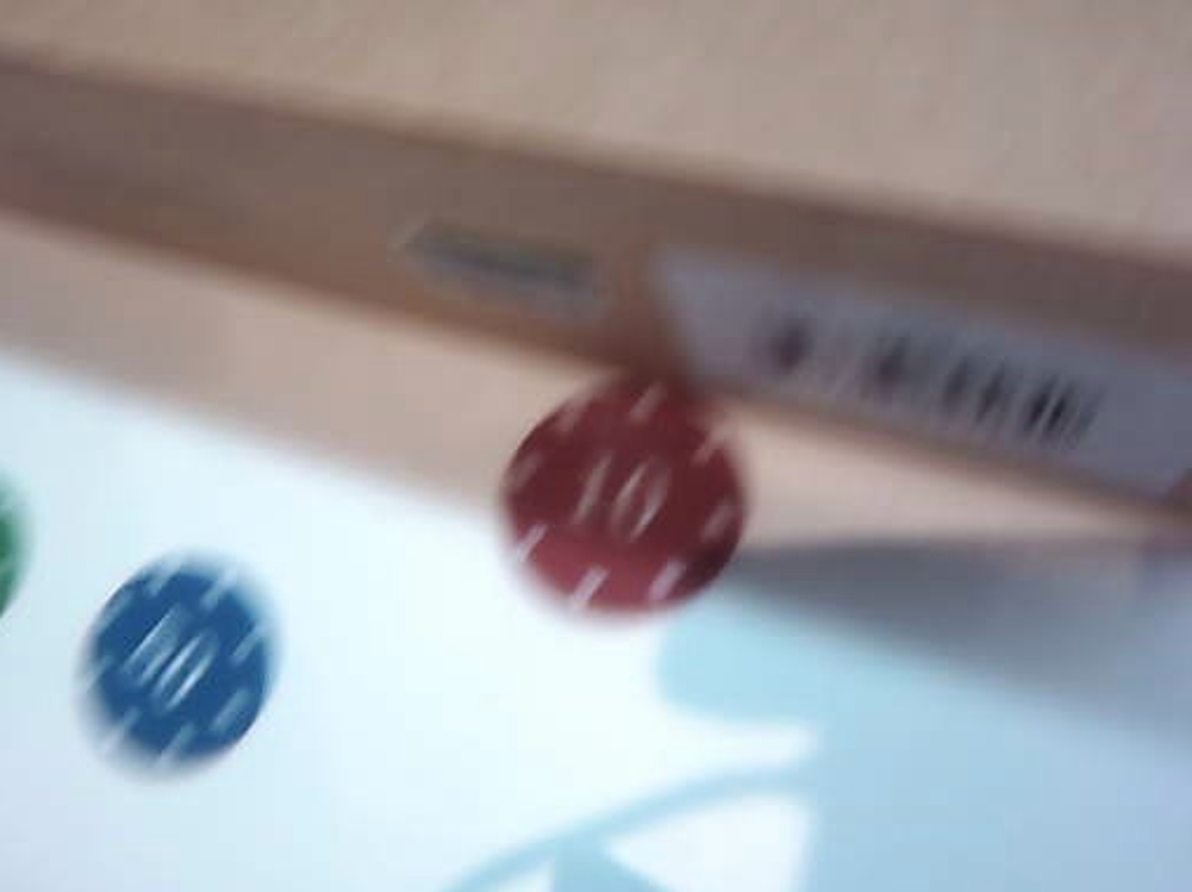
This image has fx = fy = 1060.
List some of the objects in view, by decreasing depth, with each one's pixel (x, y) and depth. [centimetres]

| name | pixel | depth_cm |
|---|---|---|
| blue poker chip | [181, 656] | 19.0 |
| red poker chip | [626, 497] | 16.7 |

